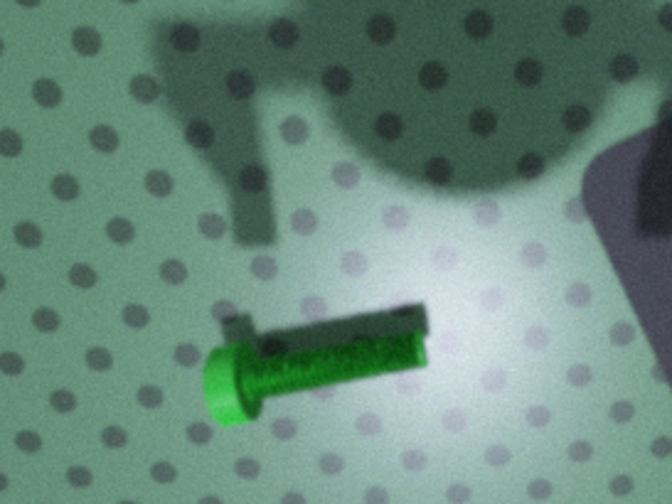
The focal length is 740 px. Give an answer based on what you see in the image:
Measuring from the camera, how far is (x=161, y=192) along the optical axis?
0.186 meters

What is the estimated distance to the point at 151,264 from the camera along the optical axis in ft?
0.629

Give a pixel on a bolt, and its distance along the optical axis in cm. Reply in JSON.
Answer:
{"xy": [254, 379], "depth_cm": 18.2}

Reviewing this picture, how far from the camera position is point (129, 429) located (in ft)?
0.675

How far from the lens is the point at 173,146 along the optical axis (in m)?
0.182
